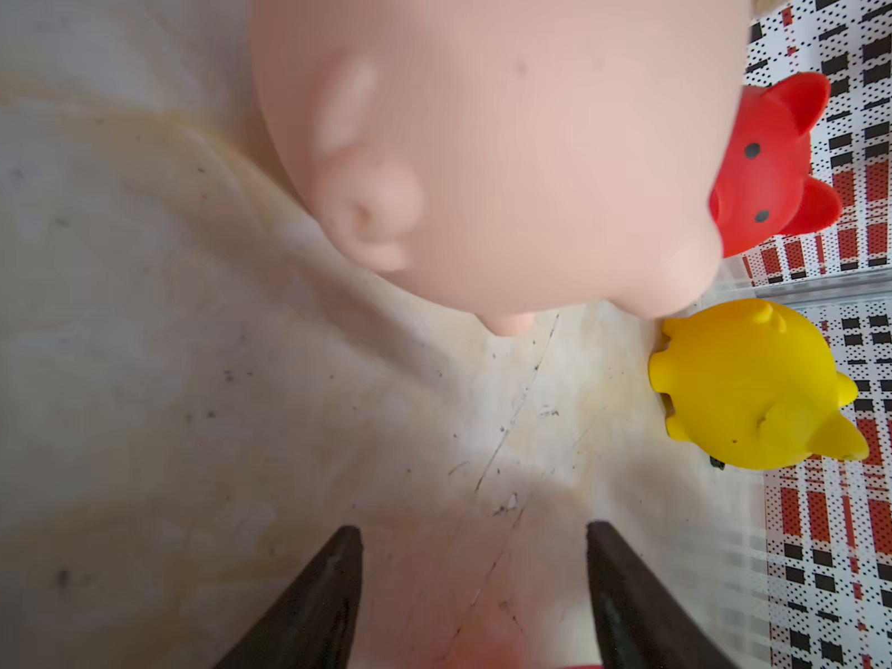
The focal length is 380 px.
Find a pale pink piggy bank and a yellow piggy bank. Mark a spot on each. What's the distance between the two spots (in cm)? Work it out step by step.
Pale pink piggy bank: at (500, 142), depth ≈ 5.2 cm
Yellow piggy bank: at (746, 372), depth ≈ 24.0 cm
Offset in the image plane ≈ 17.9 cm
Depth offset = 24.0 - 5.2 = 18.8 cm
Distance = √(offset in the image plane² + depth offset²) = √(17.9² + 18.8²) = 26.0 cm
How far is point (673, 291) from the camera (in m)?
0.084
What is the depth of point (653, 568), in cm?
25.3
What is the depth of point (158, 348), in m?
0.080
